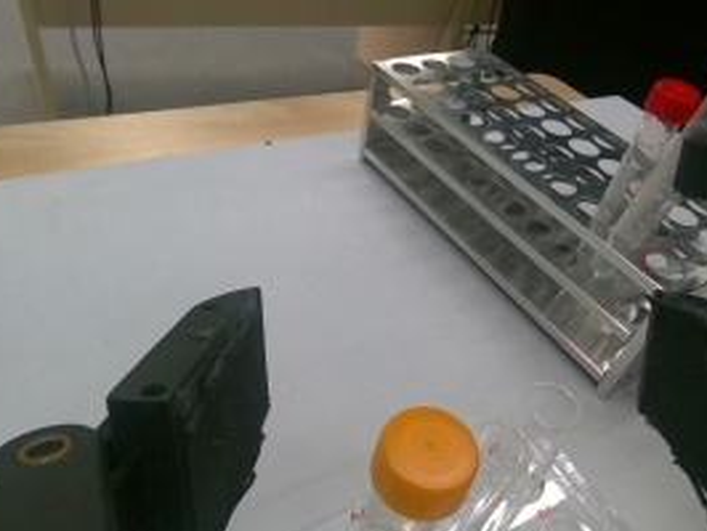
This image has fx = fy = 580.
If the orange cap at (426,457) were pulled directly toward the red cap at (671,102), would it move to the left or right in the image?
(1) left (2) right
(2)

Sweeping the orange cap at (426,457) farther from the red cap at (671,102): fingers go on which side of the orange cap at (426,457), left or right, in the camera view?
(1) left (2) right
(2)

